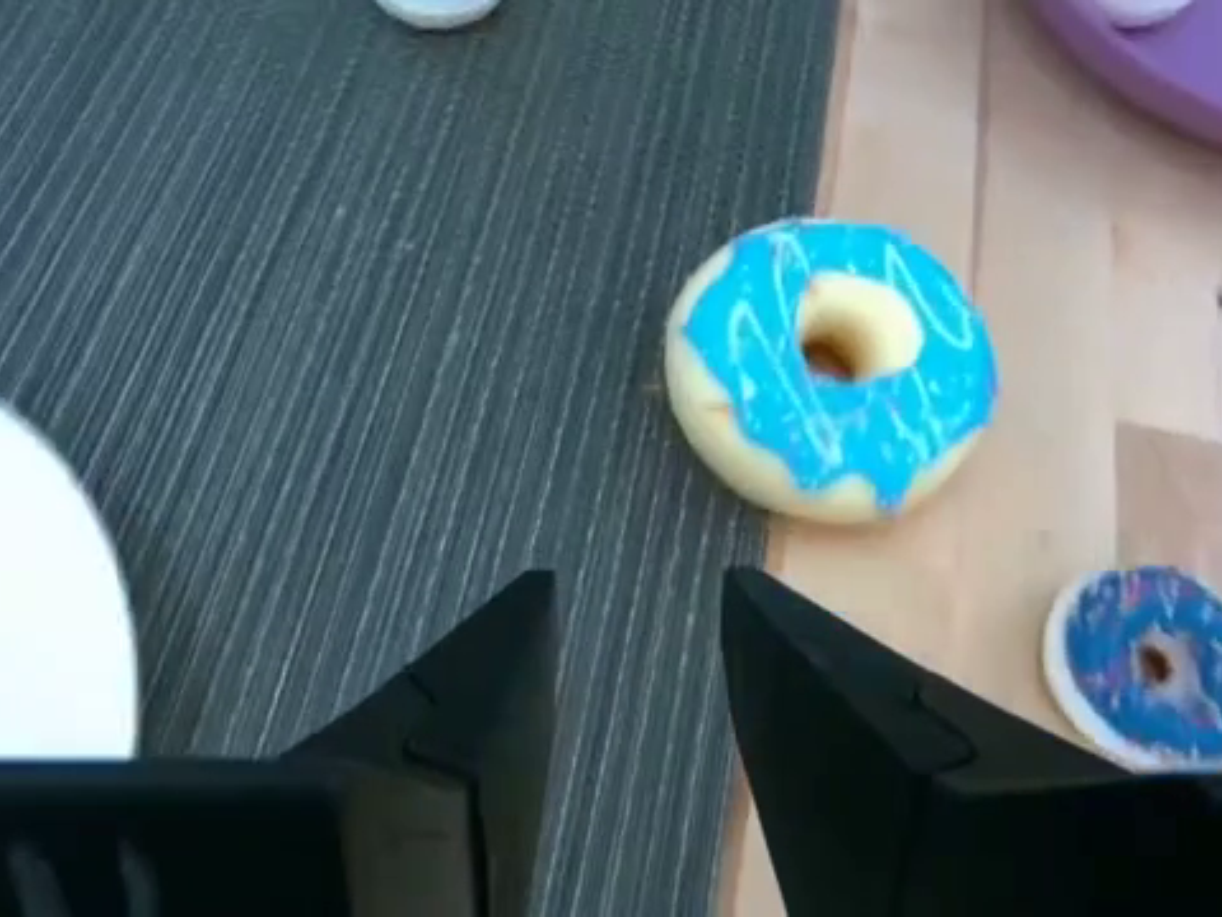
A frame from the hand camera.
- lens-to-blue donut seen at (874, 429) distance: 191mm.
- the teal-and-cream donut seen at (828, 334) z-depth: 207mm.
- width of the blue donut seen at (874, 429): 73mm.
- estimated width of the teal-and-cream donut seen at (828, 334): 77mm.
